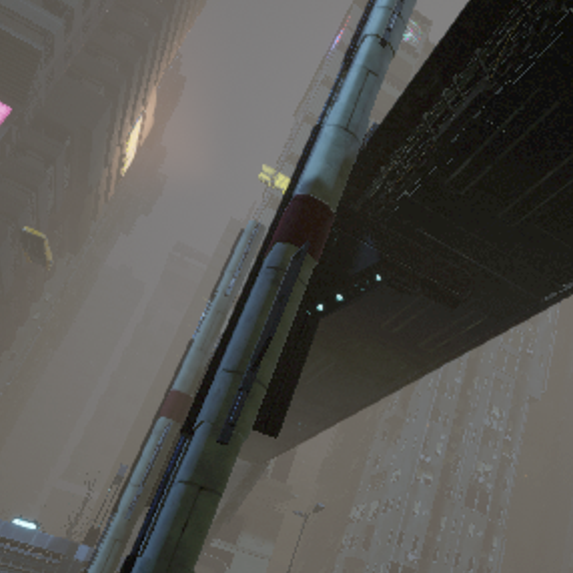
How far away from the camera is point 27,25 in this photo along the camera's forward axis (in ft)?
178

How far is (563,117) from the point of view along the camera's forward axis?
960 cm

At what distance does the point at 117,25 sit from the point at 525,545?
68.0 meters

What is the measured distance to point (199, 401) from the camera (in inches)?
431

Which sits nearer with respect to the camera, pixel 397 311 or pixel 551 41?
pixel 551 41

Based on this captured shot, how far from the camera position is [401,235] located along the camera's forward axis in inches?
527

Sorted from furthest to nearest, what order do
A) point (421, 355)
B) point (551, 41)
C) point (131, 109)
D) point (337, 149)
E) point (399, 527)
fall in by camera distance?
point (131, 109), point (399, 527), point (421, 355), point (337, 149), point (551, 41)

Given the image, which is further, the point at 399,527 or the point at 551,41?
the point at 399,527

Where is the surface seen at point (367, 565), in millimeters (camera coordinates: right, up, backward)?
(7381, -25183, -54658)

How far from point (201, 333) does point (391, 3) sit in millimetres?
14541

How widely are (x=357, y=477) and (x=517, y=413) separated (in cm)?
1853

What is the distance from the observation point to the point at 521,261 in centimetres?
1271

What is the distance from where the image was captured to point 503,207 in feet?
38.3

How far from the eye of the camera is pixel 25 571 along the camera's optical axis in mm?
33370

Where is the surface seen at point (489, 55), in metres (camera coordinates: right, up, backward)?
(3.14, 3.45, -9.75)

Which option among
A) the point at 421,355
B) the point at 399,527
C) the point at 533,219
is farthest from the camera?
the point at 399,527

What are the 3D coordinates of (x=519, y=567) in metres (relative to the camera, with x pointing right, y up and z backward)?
(27.47, -33.21, -68.33)

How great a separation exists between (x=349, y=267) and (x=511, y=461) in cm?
5560

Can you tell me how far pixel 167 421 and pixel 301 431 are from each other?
6023mm

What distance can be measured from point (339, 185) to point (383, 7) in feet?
15.8

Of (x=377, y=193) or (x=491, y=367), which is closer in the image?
(x=377, y=193)

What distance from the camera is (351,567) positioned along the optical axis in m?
60.6

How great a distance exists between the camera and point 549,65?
9.03 meters
